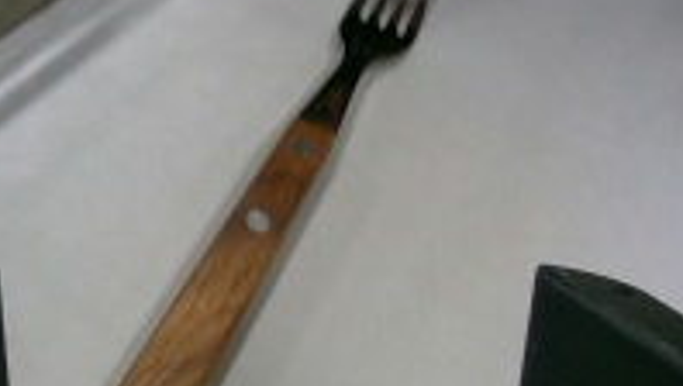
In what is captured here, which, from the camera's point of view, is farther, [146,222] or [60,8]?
[60,8]

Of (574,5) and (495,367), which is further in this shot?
(574,5)

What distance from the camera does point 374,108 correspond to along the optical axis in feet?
0.759

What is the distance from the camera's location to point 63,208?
0.181m

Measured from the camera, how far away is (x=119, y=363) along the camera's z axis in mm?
159

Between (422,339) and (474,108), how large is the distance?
0.282ft

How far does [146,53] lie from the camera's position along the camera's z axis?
0.224m

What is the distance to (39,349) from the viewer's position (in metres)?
0.156

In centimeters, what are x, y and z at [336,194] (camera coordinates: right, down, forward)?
(-0.2, 0.1, 20.6)

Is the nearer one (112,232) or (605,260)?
(112,232)

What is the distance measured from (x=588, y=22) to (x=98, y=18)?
0.551ft

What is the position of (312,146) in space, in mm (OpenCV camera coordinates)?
(-8, -12, 198)

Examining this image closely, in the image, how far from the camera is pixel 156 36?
22.9 centimetres

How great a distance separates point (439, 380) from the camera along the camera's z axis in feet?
0.583

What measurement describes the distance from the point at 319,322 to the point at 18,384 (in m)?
0.071

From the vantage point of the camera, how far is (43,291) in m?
0.165

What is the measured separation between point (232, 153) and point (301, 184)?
0.028 meters

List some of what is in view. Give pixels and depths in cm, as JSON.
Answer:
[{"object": "fork", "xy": [253, 236], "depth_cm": 17.6}]
